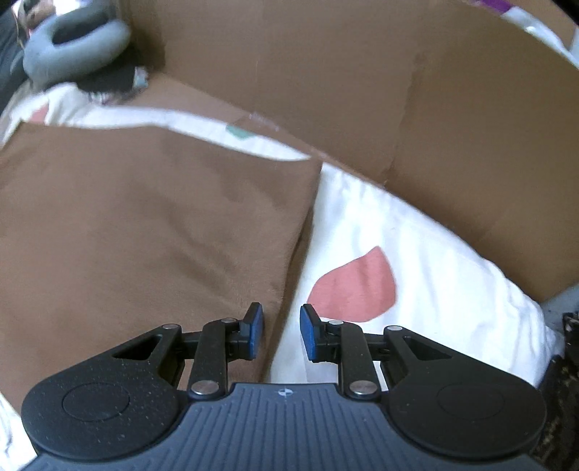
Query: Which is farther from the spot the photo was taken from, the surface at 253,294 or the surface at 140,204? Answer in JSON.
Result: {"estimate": "surface at 140,204"}
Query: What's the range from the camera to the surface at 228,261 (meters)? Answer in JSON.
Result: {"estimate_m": 0.199}
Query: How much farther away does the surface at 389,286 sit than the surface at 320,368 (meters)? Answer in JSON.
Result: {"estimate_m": 0.030}
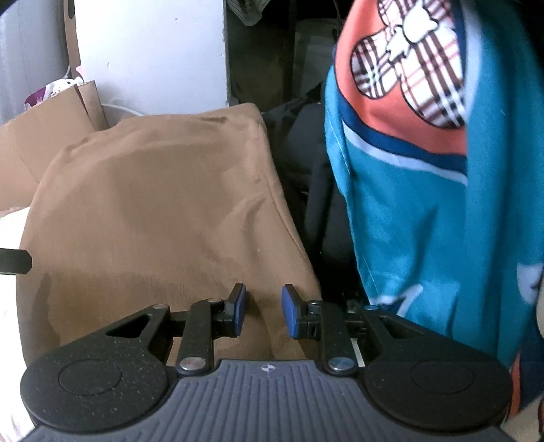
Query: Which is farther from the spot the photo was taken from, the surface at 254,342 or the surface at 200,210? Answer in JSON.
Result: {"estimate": "surface at 200,210"}
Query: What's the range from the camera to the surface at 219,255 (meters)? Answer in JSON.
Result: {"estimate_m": 0.161}
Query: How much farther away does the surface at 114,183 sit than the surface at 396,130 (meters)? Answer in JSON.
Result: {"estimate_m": 0.063}
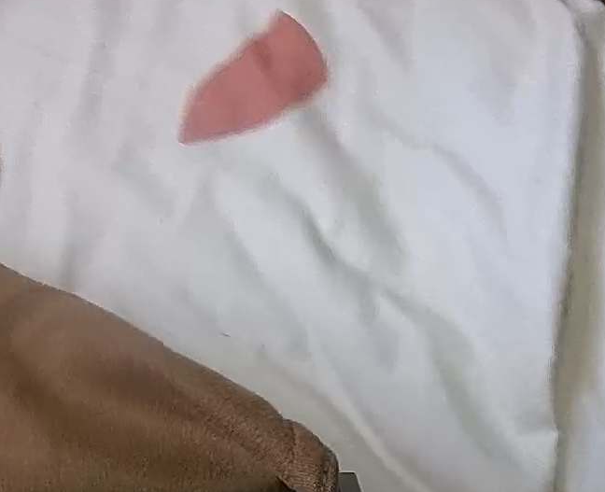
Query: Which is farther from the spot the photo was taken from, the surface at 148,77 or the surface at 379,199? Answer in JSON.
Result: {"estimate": "surface at 148,77"}
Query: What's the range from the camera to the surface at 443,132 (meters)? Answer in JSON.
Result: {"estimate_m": 0.280}
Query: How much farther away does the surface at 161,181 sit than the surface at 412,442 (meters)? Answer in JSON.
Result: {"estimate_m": 0.066}
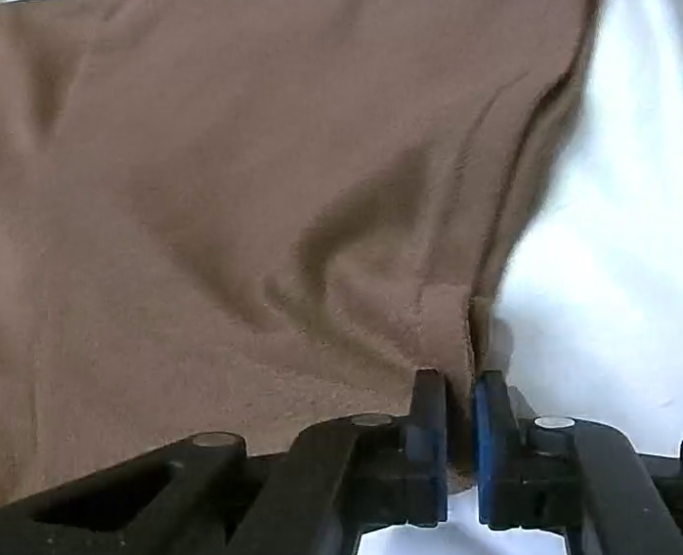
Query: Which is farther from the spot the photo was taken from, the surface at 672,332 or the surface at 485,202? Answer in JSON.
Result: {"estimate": "surface at 485,202"}
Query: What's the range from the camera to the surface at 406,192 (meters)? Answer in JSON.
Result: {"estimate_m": 0.192}
